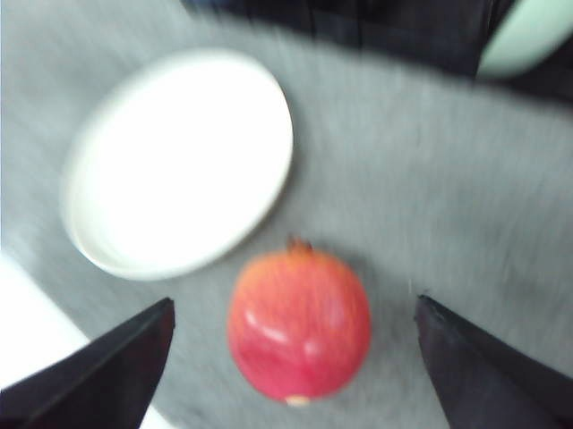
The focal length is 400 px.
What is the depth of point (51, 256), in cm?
35.9
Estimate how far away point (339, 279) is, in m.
0.206
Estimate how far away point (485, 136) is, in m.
0.274
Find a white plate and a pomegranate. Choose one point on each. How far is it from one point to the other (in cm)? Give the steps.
White plate: pixel (177, 164), depth ≈ 35.3 cm
Pomegranate: pixel (299, 321), depth ≈ 18.9 cm
Difference across the image ≈ 13.9 cm
Depth difference = 35.3 − 18.9 = 16.4 cm
Distance = √(difference across the image² + depth difference²) = √(13.9² + 16.4²) = 21.5 cm
